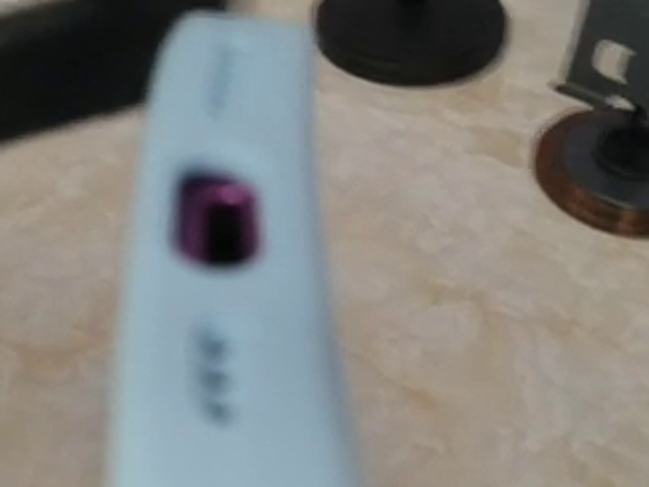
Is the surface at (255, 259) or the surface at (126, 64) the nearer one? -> the surface at (255, 259)
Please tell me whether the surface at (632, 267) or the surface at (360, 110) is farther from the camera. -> the surface at (360, 110)
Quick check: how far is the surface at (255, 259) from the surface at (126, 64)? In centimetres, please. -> 4.0 centimetres
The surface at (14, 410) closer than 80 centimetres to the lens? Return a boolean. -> true
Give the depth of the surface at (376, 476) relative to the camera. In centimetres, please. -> 37.6 centimetres
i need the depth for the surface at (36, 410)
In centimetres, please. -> 39.4 centimetres
